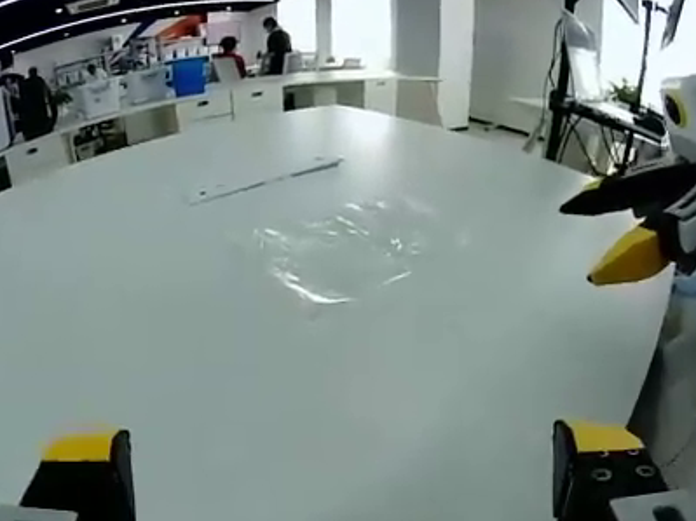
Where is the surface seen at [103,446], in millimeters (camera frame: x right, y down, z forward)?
(-68, 52, 76)

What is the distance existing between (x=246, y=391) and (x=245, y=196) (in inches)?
14.78

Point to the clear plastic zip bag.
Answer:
[339,251]

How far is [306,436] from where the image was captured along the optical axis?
21.2 cm

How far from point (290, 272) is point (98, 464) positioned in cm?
30.4

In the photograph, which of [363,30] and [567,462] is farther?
[363,30]

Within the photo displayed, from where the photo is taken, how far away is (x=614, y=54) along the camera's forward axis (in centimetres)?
281.9

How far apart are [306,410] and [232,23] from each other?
7050mm

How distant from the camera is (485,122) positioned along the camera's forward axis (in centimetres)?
431.6

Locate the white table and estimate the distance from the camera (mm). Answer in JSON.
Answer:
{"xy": [35, 330], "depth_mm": 271}

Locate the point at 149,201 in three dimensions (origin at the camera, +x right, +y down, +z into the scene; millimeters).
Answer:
(-329, -98, 545)

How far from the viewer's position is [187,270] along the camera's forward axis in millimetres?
370

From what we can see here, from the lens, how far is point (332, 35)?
5.404 metres

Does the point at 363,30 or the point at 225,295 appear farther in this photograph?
the point at 363,30

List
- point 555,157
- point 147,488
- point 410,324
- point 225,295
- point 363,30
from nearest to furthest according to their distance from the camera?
1. point 147,488
2. point 410,324
3. point 225,295
4. point 555,157
5. point 363,30

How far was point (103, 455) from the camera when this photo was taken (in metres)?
0.073

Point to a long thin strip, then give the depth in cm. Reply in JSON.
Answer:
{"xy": [266, 182], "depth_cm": 59.8}

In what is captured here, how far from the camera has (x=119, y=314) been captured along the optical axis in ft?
0.996

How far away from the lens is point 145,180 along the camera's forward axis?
2.117 feet

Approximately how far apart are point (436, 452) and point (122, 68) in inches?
253.21
